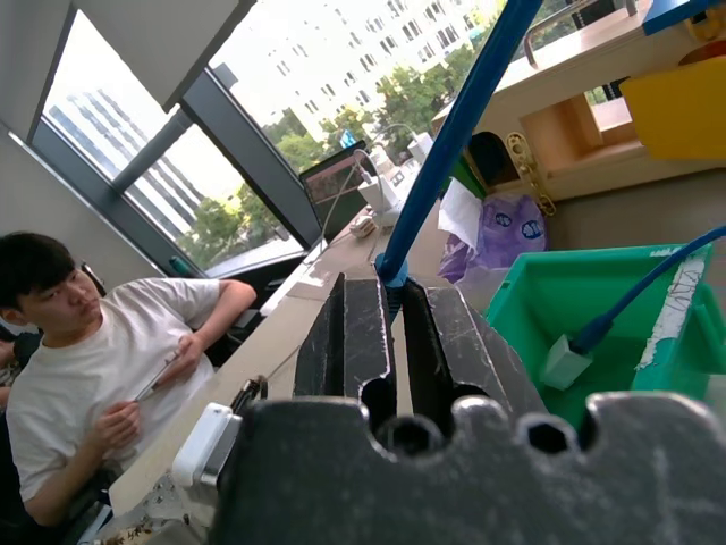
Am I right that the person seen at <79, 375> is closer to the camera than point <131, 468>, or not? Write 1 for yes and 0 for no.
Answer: 0
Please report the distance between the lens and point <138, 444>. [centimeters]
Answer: 96.2
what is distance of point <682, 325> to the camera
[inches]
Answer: 8.3
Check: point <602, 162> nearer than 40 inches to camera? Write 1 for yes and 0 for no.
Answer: 1
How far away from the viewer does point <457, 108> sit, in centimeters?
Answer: 8.3
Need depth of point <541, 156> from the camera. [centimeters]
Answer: 47.1
